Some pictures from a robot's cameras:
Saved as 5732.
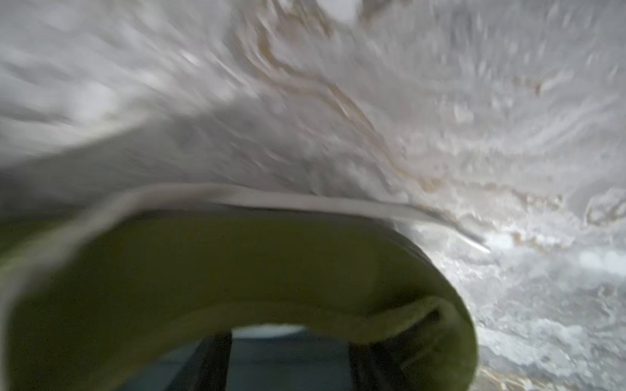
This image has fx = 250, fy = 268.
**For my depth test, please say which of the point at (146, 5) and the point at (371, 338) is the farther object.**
The point at (146, 5).

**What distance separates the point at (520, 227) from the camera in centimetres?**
13.7 cm.

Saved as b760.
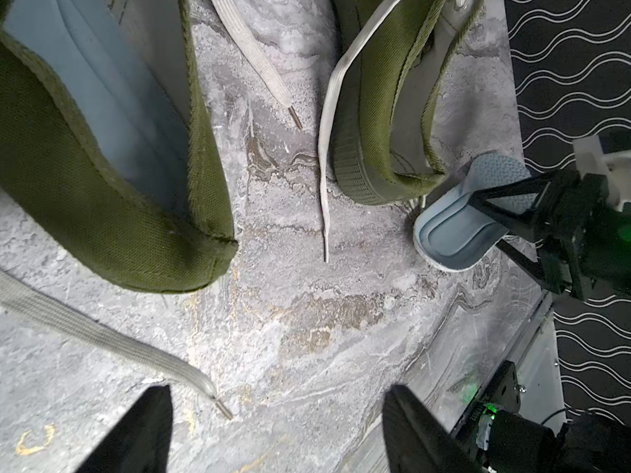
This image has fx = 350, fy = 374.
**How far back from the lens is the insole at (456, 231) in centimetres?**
36.3 cm.

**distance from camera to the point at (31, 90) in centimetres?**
10.4 cm.

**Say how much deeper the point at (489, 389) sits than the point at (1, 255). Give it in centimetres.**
34.4 cm.

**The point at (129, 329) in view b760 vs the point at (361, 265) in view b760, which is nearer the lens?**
The point at (129, 329) in view b760.

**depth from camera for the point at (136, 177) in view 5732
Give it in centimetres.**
12.0 cm.

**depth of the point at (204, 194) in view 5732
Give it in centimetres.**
12.2 cm.

